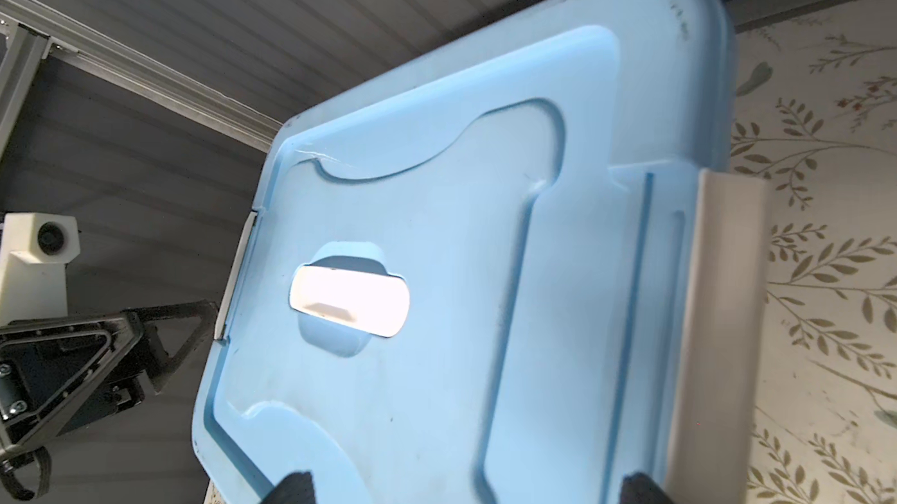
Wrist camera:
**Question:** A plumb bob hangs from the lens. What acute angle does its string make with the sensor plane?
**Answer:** 41°.

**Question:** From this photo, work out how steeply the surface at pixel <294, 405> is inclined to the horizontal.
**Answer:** 2°.

